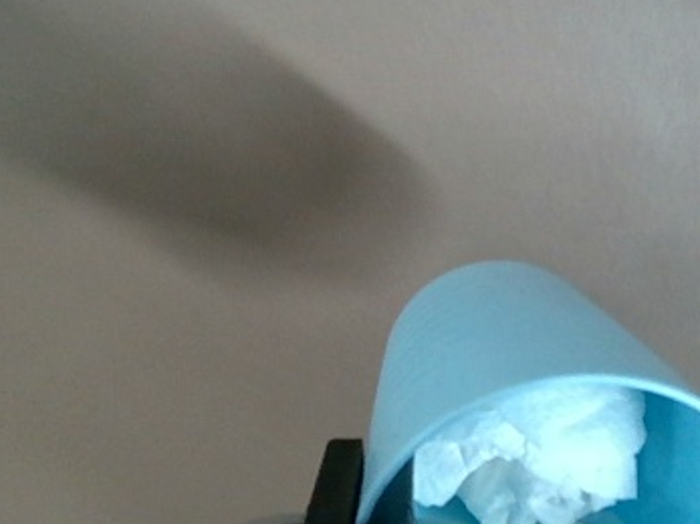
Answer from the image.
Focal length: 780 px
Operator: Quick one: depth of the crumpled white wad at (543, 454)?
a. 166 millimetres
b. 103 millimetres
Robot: a
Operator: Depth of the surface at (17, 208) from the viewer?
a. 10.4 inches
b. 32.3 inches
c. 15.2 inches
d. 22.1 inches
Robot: a
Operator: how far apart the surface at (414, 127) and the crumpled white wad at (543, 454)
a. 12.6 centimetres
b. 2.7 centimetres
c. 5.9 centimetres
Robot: a
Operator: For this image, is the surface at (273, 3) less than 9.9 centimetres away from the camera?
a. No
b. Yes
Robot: a
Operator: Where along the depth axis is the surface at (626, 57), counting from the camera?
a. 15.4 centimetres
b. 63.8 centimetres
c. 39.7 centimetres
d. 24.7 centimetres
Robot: d
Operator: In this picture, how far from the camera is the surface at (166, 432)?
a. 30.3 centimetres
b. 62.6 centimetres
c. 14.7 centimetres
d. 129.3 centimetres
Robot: a
